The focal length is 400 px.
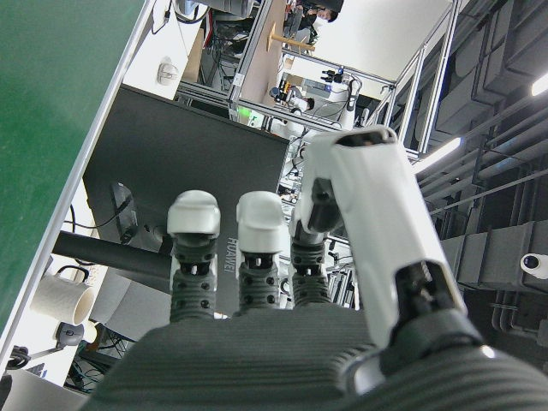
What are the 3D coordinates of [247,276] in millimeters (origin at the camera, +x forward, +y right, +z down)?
(189, -13, 33)

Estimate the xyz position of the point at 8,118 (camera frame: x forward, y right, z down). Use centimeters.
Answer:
(18.5, -12.5, -4.2)

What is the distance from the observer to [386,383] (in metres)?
0.08

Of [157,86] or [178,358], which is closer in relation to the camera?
[178,358]

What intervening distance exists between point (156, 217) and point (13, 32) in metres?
0.51

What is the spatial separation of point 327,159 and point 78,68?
0.622ft

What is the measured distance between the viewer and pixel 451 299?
0.09m

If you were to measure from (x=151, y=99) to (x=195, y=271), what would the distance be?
1.229 feet

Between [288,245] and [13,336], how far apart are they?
0.20 m

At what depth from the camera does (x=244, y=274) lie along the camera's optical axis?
7.50 inches

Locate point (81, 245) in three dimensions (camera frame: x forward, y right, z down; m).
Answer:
(0.635, -0.309, 0.059)

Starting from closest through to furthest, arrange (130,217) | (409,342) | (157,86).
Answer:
(409,342)
(130,217)
(157,86)

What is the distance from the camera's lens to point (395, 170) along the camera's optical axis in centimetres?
10.2

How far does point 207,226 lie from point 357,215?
106 millimetres

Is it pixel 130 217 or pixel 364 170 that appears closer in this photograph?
pixel 364 170

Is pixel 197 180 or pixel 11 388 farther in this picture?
pixel 11 388

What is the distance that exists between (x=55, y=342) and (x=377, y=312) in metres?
1.08

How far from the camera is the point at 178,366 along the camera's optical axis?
3.69 inches

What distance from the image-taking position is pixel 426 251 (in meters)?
0.09

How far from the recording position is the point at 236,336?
0.334 ft

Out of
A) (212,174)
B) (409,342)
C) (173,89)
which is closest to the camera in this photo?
(409,342)

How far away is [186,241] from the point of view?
0.637 feet

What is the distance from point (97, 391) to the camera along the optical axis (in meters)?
0.10
